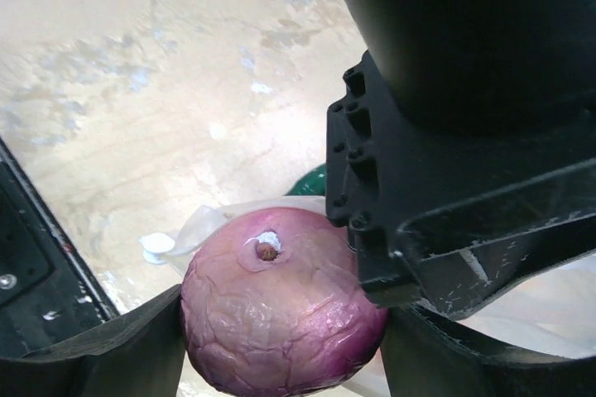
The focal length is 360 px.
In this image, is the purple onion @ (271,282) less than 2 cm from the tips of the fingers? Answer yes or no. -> no
